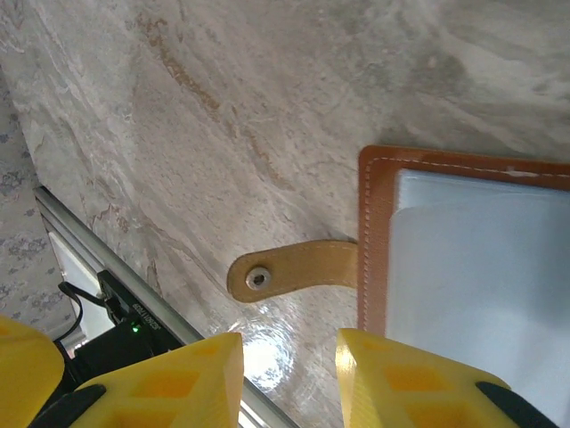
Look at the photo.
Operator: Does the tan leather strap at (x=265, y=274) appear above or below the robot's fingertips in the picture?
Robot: above
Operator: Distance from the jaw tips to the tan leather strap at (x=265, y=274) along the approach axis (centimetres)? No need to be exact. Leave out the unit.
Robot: 4
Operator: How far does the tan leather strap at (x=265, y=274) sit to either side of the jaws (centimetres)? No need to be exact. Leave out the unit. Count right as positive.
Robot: -1
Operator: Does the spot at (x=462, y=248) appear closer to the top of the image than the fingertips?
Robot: yes
